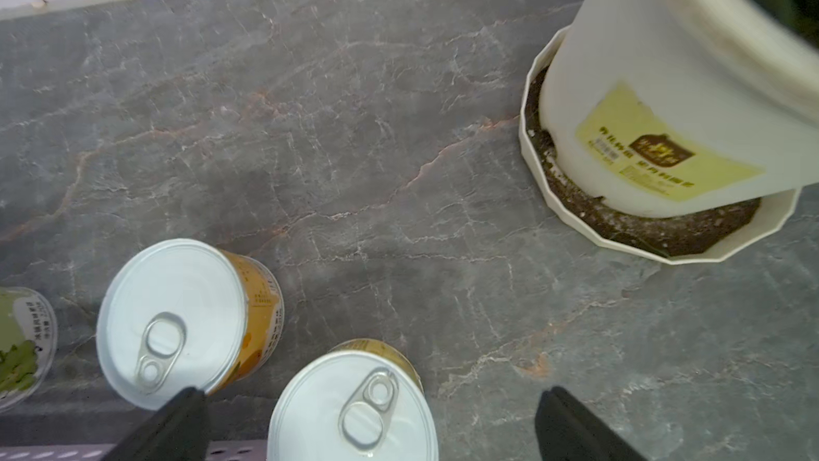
How far in the gripper's pointing direction does the saucer near (668, 242) lie beyond the fingertips? Round it. Reply in plain English. Answer: I'd say 12 cm.
Horizontally speaking, is the saucer near (668, 242) right of the tool tip? True or false? Answer: True.
